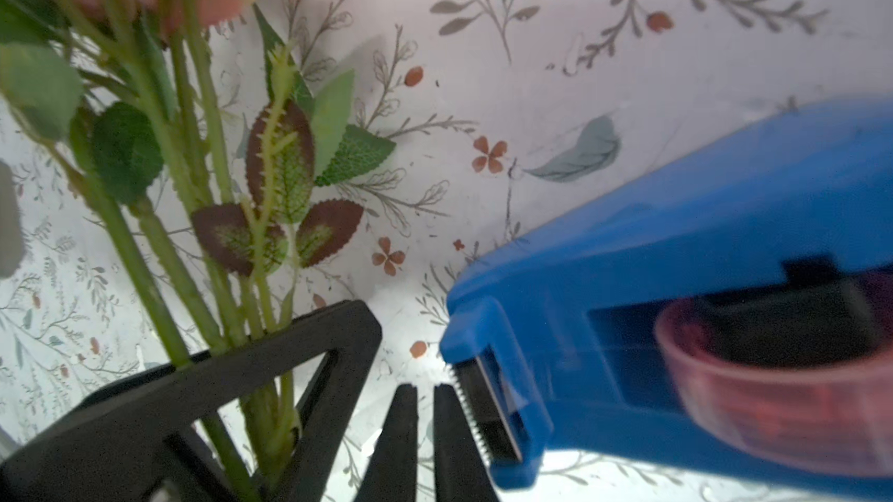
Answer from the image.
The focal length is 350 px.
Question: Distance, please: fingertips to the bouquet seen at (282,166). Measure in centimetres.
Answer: Looks like 7.7cm.

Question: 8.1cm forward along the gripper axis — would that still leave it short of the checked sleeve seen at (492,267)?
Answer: This image doesn't seem to have a checked sleeve in it.

